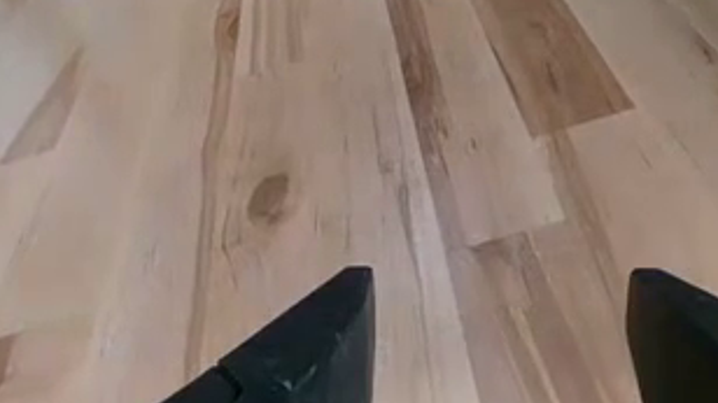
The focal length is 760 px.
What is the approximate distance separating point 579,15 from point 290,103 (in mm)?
148

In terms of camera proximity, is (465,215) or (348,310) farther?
(465,215)

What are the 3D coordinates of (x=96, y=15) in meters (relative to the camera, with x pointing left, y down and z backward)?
(0.178, -0.128, -0.536)

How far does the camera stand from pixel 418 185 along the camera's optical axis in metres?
0.300

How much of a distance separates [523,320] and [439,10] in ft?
0.712

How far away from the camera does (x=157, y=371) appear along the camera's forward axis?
26.8cm

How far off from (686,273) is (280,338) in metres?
0.182

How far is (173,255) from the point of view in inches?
12.35

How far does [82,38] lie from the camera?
1.673 feet

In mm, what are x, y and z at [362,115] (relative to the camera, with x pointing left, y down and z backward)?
(-3, -40, -349)

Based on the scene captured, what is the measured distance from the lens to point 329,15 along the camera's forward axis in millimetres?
436

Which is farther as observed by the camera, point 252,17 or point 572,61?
point 252,17

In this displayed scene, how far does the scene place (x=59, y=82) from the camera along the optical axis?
18.50 inches

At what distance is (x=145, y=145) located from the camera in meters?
0.384

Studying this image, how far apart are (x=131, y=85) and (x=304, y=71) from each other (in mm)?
109

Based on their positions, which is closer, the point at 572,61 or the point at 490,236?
the point at 490,236

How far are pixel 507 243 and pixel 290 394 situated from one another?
20.0cm

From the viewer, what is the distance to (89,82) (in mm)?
458

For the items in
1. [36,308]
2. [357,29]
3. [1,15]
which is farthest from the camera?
[1,15]

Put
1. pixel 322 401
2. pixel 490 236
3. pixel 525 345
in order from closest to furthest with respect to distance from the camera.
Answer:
pixel 322 401 → pixel 525 345 → pixel 490 236

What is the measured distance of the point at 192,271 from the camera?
303 millimetres

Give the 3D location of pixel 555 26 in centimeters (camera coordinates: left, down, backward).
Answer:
(-9.5, -8.4, -35.6)

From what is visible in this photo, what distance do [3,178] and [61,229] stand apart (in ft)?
0.240
